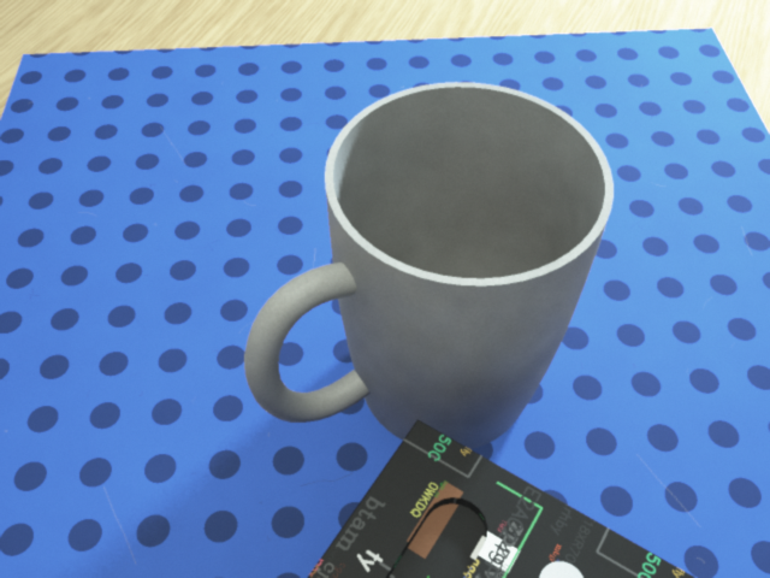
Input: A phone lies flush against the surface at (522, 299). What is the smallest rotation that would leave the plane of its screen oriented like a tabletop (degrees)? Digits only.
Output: 90
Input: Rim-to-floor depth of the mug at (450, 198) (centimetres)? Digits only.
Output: 9.7
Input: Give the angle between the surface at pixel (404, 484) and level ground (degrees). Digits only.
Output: 0
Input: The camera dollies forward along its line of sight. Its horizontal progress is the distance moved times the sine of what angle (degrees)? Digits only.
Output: 38
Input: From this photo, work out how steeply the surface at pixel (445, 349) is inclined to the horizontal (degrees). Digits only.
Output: 88
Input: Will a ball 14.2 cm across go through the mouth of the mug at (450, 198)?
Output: No.
